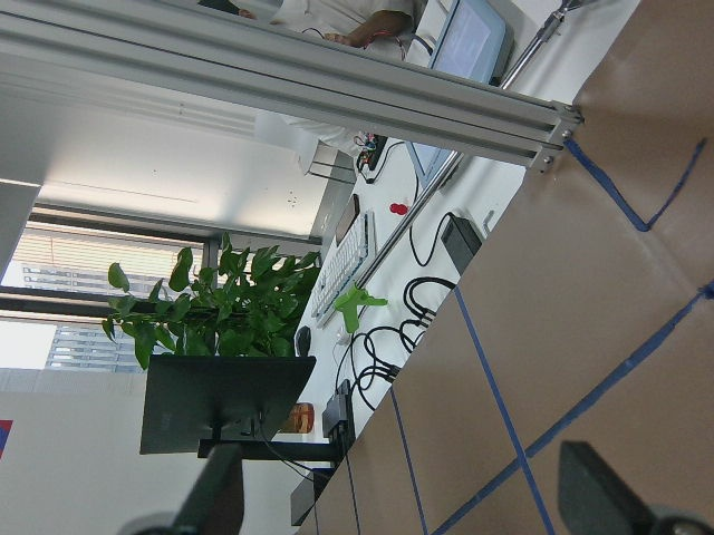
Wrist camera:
The camera sees pixel (338, 281) at a depth of 132.1 centimetres.
The camera sees pixel (263, 397) at a depth of 110.8 centimetres.
The depth of pixel (181, 431) is 116.5 centimetres.
Going straight from pixel (338, 281) to pixel (609, 259) covers 91.1 centimetres.
